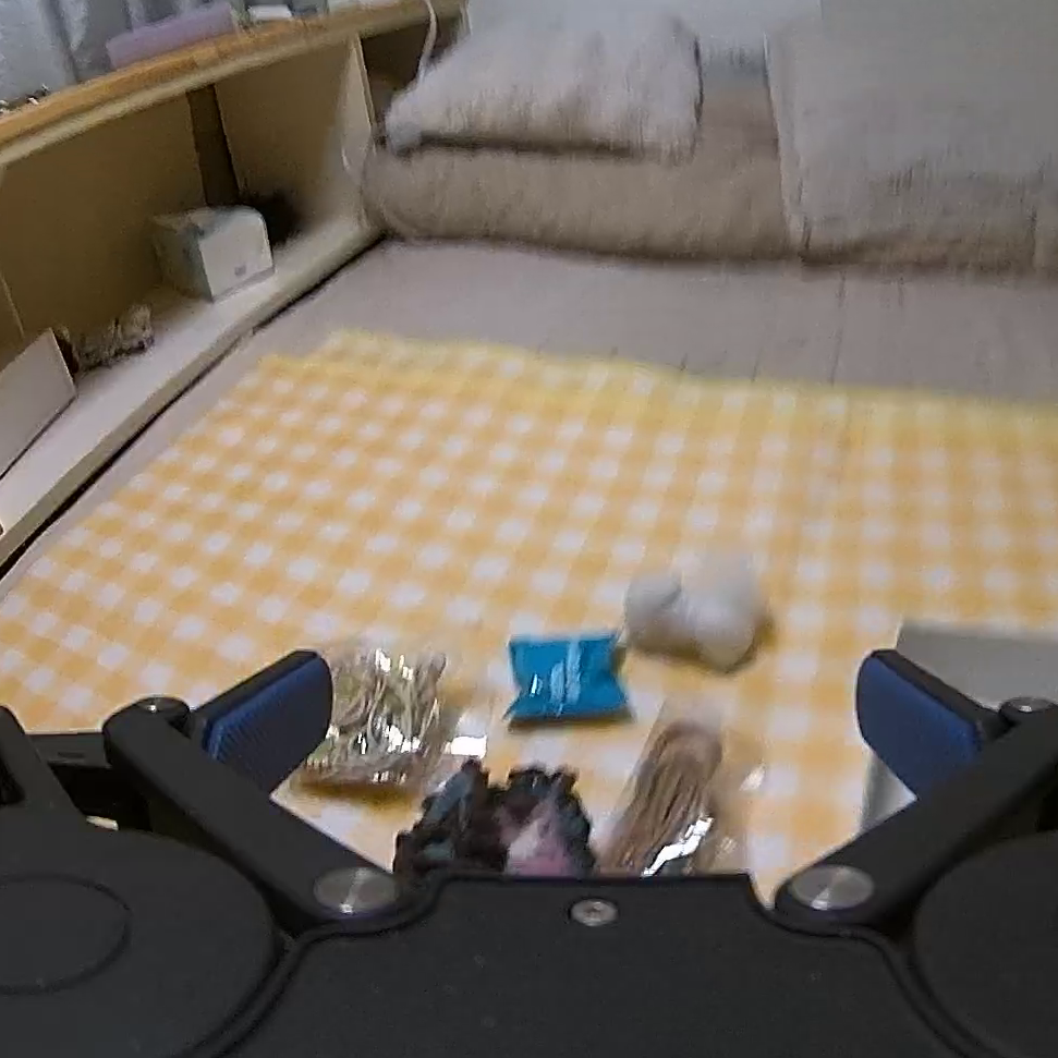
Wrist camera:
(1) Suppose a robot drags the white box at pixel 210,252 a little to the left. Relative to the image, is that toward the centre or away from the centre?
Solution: away from the centre
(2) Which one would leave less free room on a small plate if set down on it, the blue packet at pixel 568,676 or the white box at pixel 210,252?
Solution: the white box
